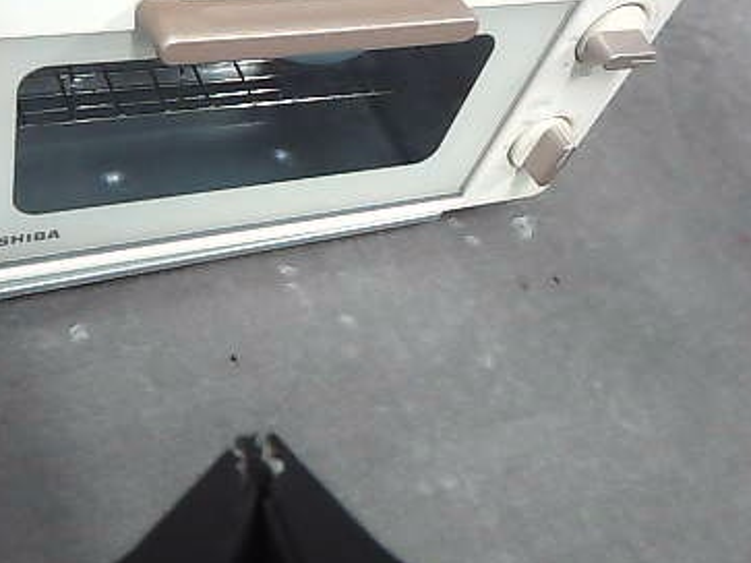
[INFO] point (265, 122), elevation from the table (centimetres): 4.3
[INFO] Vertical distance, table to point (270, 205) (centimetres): 5.0
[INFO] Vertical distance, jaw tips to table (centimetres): 28.9
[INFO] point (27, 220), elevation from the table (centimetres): 6.5
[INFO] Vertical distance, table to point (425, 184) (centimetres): 4.9
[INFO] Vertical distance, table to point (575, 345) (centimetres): 0.0
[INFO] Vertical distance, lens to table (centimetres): 40.1
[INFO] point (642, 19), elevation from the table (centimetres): 16.3
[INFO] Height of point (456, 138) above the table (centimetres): 8.5
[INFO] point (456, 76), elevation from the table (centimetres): 12.1
